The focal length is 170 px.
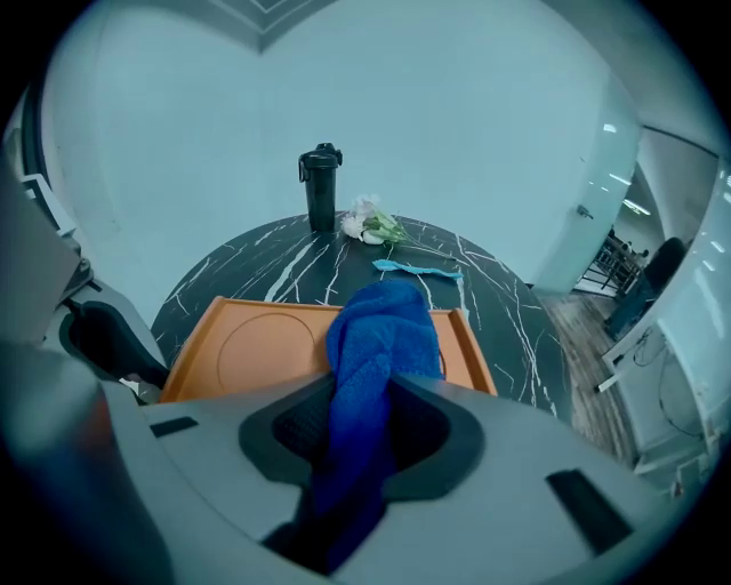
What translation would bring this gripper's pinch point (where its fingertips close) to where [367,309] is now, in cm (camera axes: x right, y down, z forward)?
(0.8, -3.9, 1.3)

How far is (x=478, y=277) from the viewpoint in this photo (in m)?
0.349

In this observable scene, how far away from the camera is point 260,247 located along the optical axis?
37.2 centimetres

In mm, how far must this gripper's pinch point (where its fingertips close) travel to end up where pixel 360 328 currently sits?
28

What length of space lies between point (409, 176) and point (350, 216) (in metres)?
0.729

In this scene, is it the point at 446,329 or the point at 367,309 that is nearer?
the point at 367,309

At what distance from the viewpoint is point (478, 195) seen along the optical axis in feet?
2.933

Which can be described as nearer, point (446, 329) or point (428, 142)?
point (446, 329)

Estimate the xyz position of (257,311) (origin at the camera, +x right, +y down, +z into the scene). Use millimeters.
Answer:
(-103, 21, 147)

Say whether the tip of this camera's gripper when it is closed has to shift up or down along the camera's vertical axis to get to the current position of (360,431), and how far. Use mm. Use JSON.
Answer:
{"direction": "down", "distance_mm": 31}

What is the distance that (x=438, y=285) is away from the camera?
1.028 ft

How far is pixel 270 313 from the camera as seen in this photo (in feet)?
0.483

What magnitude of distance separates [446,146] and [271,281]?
3.666 ft

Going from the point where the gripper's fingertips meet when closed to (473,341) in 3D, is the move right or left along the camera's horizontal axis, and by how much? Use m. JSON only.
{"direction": "right", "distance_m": 0.098}

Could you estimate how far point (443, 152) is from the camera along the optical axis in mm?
777

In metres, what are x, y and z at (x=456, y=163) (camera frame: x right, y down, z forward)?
(0.526, -0.730, 0.803)

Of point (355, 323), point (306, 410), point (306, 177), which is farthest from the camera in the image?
point (306, 177)

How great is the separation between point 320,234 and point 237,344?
367 millimetres

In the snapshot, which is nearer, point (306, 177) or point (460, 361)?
point (460, 361)

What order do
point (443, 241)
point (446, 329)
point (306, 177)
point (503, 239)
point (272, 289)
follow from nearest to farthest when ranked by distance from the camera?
1. point (446, 329)
2. point (272, 289)
3. point (306, 177)
4. point (443, 241)
5. point (503, 239)

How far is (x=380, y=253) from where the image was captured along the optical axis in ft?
1.263

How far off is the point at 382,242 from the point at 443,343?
12.46 inches

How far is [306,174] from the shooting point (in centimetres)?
35.1

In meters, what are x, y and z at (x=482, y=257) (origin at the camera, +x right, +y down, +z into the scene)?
(0.326, -0.088, 0.423)

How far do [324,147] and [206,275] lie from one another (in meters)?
0.388

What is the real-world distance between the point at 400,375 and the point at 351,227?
35.3cm

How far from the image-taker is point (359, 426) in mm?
85
